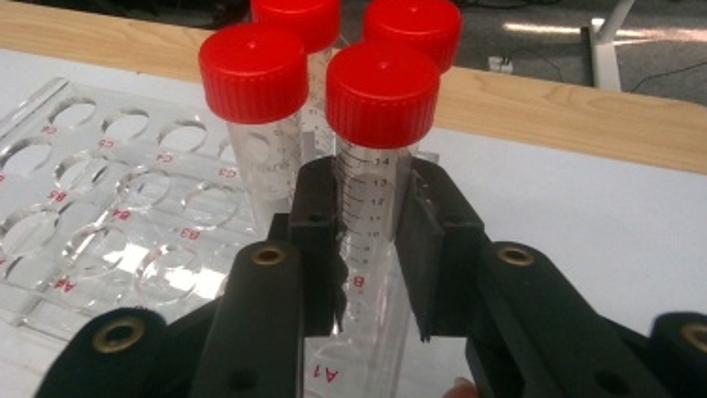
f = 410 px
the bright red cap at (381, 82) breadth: 1.6 centimeters
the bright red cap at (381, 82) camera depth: 5.9 centimeters
